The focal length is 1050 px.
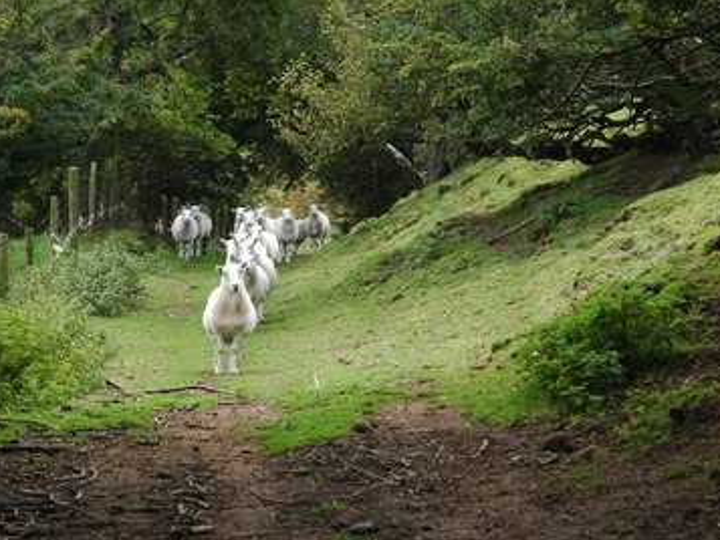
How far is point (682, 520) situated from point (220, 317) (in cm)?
1080

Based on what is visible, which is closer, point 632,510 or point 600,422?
point 632,510

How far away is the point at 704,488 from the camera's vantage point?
659 cm

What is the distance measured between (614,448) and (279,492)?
252cm

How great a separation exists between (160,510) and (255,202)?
4735cm

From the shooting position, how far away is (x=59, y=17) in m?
32.5

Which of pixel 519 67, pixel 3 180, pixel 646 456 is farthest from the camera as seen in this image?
pixel 3 180

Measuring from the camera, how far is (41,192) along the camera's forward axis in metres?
33.6

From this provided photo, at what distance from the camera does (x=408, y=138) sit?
37.4 metres

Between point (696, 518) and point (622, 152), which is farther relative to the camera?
point (622, 152)

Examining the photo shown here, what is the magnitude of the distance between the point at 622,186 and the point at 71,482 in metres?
14.6

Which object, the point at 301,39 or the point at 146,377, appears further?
the point at 301,39

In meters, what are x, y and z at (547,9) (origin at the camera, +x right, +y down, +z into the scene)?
(3.34, -4.68, 19.03)

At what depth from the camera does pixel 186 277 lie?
105 feet

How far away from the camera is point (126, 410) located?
11.4 m

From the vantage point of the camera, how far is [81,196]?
105 ft

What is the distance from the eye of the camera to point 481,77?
19.8 m

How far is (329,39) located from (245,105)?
8.65m

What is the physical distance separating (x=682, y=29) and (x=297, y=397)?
20.5ft

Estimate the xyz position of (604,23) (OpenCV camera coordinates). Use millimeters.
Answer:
(4313, -4388, 18934)

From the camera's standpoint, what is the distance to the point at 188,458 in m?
9.08

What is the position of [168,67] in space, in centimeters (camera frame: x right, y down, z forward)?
(-689, -729, 3722)

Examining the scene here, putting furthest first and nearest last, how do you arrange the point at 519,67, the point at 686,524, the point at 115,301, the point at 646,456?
1. the point at 115,301
2. the point at 519,67
3. the point at 646,456
4. the point at 686,524
